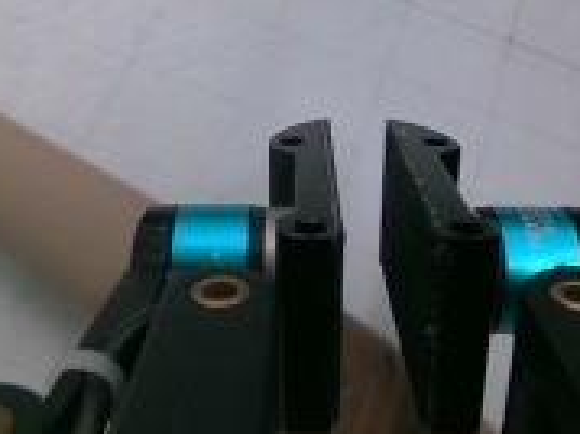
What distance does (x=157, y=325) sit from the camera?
0.063 meters

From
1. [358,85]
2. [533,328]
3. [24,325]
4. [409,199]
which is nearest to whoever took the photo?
[533,328]

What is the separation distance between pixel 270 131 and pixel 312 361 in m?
0.069

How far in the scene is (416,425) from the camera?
0.098 meters

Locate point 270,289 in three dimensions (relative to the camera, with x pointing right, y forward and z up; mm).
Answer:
(-2, 68, -7)

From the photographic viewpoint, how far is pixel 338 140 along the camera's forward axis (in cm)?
13.9

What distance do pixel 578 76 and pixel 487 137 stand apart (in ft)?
0.095

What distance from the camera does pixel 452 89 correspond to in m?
0.147

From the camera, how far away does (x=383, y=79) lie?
5.72 inches

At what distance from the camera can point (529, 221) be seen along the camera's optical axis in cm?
7.6

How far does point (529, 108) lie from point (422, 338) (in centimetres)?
8.6

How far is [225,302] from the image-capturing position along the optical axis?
0.218 ft

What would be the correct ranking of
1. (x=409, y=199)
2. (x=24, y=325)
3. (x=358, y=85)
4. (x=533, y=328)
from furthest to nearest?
(x=358, y=85) → (x=24, y=325) → (x=409, y=199) → (x=533, y=328)

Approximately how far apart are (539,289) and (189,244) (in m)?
0.036

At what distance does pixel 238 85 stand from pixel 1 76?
46 mm

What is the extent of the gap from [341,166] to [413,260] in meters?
0.050

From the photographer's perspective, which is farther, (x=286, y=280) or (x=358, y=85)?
(x=358, y=85)

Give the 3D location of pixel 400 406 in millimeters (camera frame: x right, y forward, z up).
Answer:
(15, 99, -26)

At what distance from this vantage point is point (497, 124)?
145mm

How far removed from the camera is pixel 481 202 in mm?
138

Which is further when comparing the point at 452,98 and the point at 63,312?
the point at 452,98

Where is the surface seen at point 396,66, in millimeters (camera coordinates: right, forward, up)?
(23, 147, 32)
